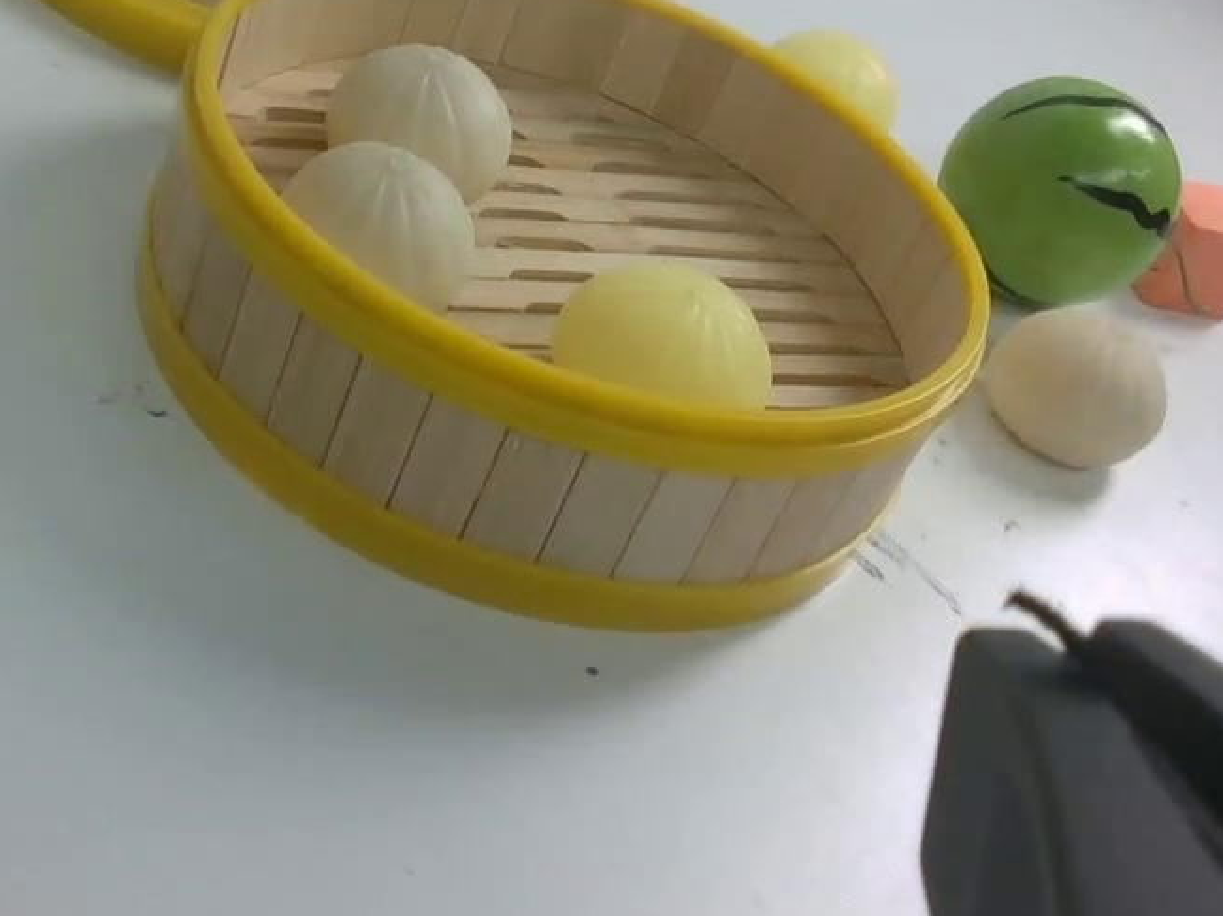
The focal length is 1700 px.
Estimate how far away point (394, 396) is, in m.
0.374
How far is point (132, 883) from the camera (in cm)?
31.6
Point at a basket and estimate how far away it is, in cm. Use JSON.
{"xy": [539, 392], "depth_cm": 36.3}
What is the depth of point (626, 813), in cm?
36.3
